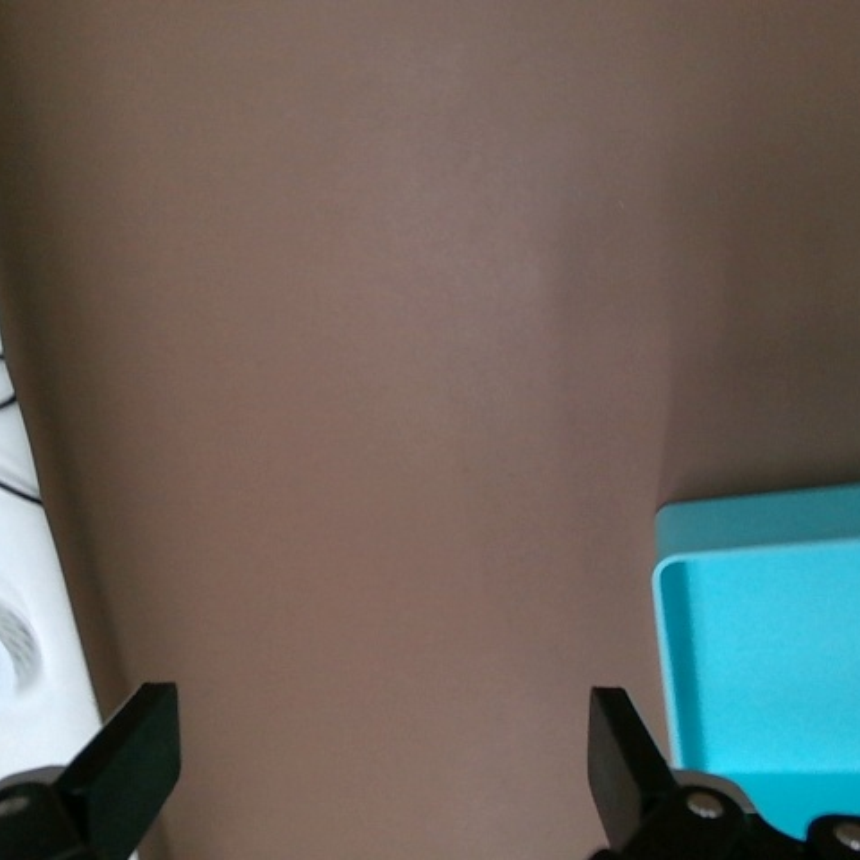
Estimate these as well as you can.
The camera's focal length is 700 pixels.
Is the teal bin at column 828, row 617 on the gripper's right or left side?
right
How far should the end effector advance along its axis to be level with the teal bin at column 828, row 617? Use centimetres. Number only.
29.5
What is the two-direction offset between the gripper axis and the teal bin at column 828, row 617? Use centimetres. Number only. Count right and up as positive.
[27.9, -8.5]
